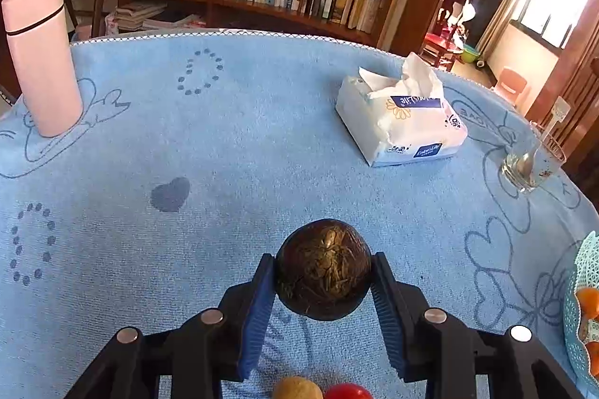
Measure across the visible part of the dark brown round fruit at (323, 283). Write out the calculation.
Actual size: about 4.2 cm
Edges: (320, 219), (326, 320)
Apparent size = sqrt((326 - 320)^2 + (320 - 219)^2) = 101 px
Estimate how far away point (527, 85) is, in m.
2.299
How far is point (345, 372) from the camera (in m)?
0.156
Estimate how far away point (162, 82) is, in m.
0.277
